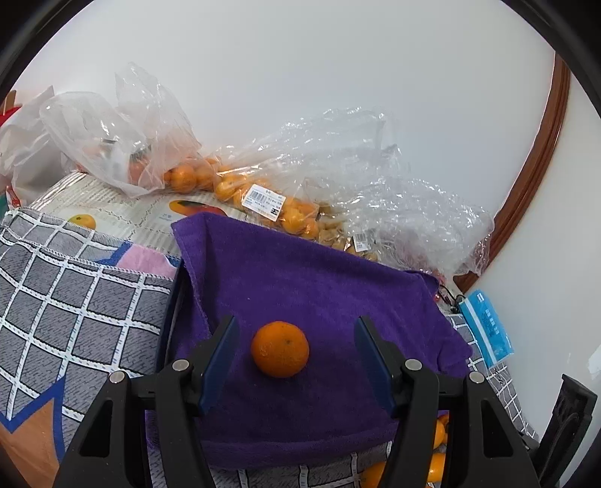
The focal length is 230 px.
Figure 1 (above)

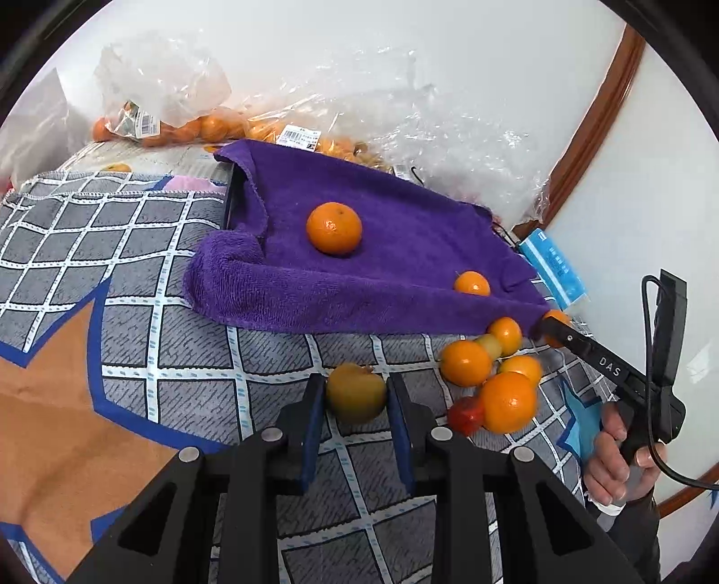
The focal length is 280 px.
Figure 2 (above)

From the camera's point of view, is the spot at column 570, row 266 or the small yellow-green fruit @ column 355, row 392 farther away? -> The spot at column 570, row 266
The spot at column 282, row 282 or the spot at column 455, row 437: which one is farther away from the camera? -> The spot at column 282, row 282
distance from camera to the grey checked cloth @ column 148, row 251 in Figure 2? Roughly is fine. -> 13 centimetres
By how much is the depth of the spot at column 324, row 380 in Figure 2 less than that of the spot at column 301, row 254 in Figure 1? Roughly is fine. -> 14 centimetres
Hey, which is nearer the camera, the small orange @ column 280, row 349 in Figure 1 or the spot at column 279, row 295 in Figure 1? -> The small orange @ column 280, row 349 in Figure 1
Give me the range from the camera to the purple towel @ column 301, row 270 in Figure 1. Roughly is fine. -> 26 centimetres
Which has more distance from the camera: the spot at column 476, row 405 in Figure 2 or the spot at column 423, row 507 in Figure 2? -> The spot at column 476, row 405 in Figure 2
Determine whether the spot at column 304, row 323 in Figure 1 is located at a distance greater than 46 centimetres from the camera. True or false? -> False
